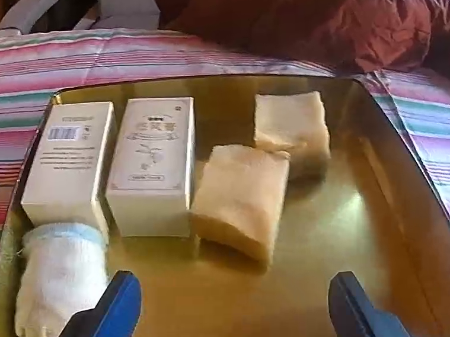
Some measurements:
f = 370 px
| width of the pale sponge @ column 240, row 196 | 56 mm. |
| gripper opening for the white box @ column 151, row 170 | 54 mm. |
| direct distance the white box @ column 151, row 170–the pale sponge @ column 240, row 196 | 60 mm. |
| the pale sponge @ column 240, row 196 depth | 234 mm. |
